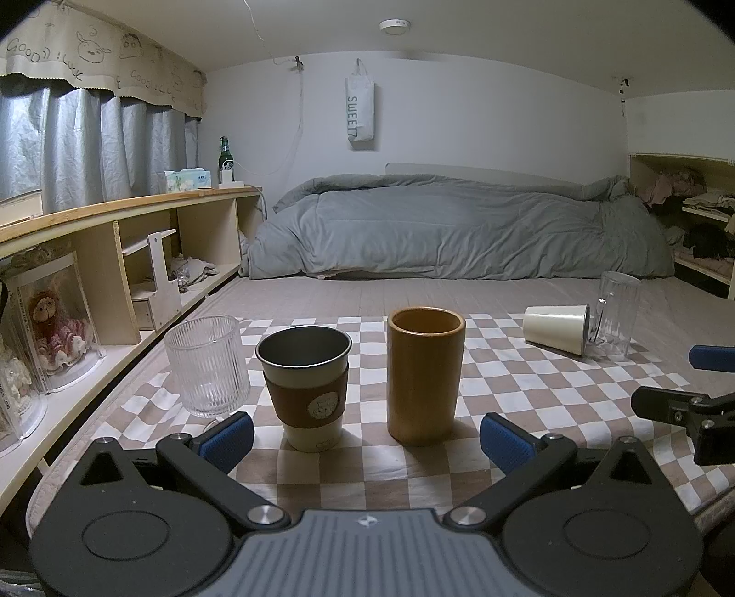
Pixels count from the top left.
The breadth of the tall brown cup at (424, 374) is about 0.07 meters.
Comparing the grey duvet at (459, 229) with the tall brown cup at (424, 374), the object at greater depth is the grey duvet.
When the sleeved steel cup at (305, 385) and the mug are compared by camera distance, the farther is the mug.
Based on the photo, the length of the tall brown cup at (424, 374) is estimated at 0.13 meters.
